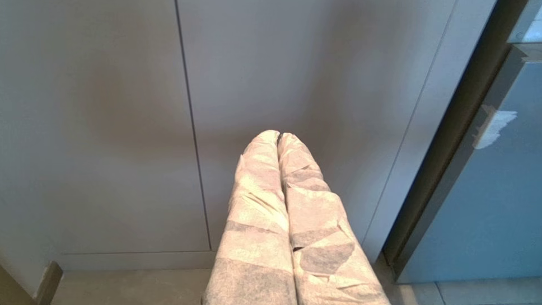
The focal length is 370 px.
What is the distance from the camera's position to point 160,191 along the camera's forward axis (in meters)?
0.878

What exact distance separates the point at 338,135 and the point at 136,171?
0.457 meters

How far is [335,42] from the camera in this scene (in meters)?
0.668

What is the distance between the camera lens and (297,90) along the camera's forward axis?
72.6cm

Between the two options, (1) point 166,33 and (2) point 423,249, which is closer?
(1) point 166,33

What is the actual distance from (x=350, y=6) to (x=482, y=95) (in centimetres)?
32.6

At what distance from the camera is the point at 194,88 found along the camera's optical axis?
69.6 centimetres

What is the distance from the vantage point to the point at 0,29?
572 millimetres

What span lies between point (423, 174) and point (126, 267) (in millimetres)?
884

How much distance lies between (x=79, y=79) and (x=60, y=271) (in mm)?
703

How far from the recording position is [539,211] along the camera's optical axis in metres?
0.944

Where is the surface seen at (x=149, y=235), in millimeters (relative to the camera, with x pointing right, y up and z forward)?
(-340, -228, 994)

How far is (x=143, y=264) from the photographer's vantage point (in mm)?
1094

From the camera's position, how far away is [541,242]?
3.452 feet

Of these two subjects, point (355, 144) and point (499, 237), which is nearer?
point (355, 144)

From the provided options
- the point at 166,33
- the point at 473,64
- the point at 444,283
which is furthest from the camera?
the point at 444,283

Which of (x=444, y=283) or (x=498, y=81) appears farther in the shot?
(x=444, y=283)

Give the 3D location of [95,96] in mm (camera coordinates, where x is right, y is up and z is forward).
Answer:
(-334, 106, 678)

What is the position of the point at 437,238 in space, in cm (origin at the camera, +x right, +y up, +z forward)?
(42.2, -22.1, 98.7)

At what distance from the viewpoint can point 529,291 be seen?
118.5 cm

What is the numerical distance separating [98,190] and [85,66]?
33.5cm

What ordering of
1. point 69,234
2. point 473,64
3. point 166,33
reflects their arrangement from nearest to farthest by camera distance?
point 166,33, point 473,64, point 69,234

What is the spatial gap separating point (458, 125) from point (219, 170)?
0.523m
